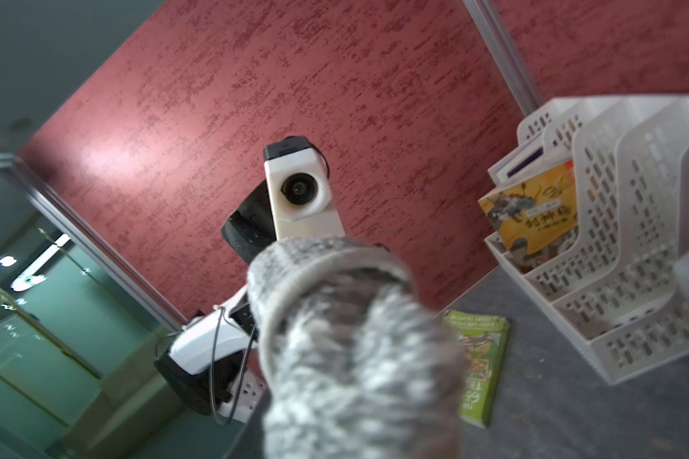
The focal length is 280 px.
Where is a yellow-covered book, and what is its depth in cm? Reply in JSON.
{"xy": [530, 206], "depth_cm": 53.1}
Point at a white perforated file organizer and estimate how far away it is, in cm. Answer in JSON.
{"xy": [605, 292], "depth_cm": 45.7}
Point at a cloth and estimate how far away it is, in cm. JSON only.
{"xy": [364, 363], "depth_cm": 5.8}
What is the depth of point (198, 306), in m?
0.748
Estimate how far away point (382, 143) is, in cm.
69.0
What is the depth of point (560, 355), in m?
0.486
